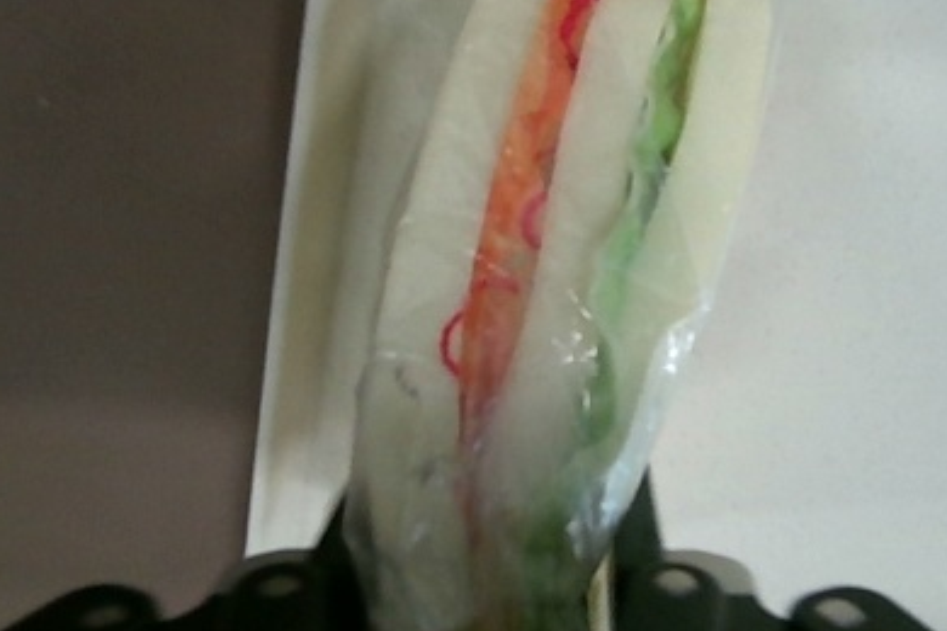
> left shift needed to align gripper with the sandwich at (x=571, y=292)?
No.
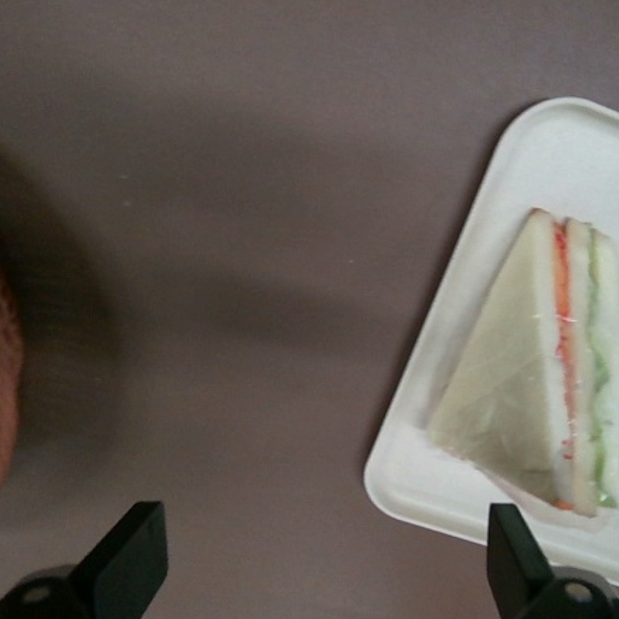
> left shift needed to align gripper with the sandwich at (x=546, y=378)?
No.
